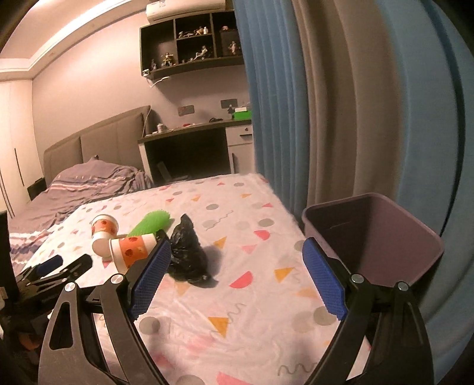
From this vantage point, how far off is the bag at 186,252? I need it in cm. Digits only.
25.4
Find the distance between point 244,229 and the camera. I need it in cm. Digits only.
36.2
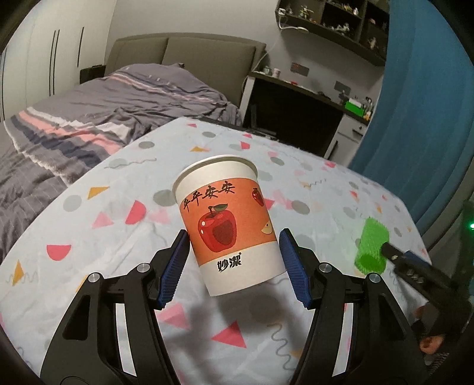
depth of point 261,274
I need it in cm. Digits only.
8.5
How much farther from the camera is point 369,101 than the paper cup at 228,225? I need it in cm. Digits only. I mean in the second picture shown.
102.8
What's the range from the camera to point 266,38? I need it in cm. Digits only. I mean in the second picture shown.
122.6
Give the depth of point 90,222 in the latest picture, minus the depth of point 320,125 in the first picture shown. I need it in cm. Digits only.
-25.0
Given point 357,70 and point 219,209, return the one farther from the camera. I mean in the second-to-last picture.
point 219,209
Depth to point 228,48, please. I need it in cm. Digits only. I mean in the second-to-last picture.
136.2
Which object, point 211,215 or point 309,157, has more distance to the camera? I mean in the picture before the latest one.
point 309,157
